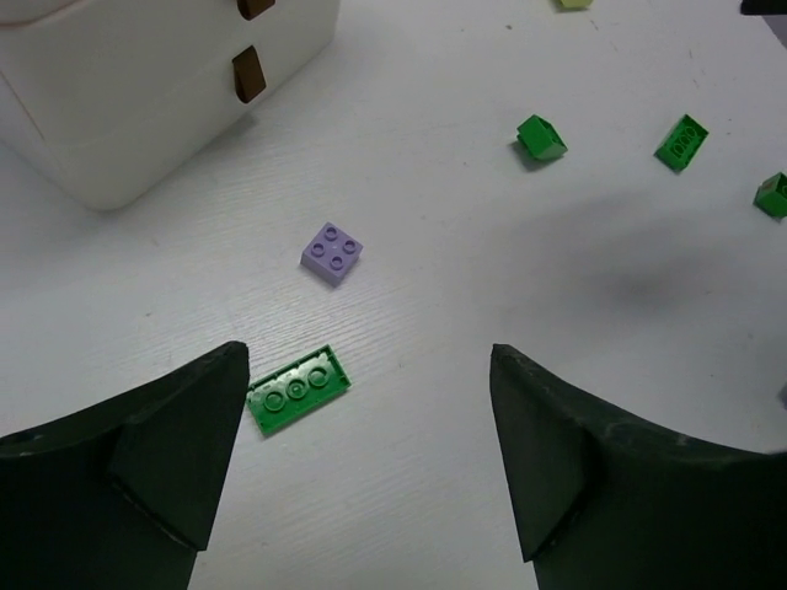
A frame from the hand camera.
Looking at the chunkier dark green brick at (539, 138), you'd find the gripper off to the left in this shot.
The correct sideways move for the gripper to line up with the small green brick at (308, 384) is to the left.
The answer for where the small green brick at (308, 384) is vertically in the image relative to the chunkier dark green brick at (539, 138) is down.
